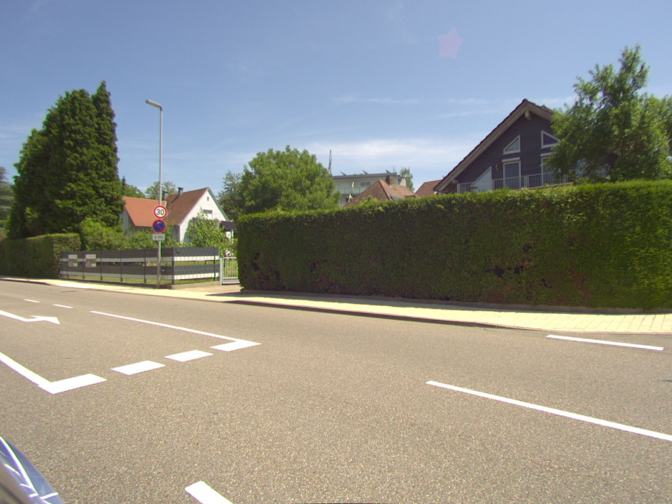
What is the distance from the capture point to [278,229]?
14.0 m

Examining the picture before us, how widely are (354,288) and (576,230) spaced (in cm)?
576

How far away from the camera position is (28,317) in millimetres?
10894

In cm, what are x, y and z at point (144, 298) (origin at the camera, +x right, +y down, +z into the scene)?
(-709, 167, 1576)

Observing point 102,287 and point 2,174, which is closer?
point 102,287

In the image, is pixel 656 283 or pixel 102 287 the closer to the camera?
pixel 656 283

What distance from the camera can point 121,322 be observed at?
964 cm

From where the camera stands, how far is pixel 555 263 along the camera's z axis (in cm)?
927

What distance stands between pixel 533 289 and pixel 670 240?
3.16 metres

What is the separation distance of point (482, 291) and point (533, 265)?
4.09 feet

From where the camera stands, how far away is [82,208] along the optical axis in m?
30.6

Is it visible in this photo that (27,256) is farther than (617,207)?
Yes

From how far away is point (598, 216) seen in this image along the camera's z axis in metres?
9.13

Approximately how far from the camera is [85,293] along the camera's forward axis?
18.8m

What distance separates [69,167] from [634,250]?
34.3 m

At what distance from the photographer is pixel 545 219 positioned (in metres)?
9.29

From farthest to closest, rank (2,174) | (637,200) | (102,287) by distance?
(2,174) → (102,287) → (637,200)

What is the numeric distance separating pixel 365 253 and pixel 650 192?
22.3 ft

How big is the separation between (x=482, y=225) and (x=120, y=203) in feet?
102

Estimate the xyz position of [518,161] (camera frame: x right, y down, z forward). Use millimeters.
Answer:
(9747, -4729, 22096)

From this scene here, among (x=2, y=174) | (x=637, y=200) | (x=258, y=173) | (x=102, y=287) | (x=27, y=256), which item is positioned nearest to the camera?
(x=637, y=200)

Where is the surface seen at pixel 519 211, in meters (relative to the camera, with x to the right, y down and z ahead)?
(4.20, -0.90, 9.45)

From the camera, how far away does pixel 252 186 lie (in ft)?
185
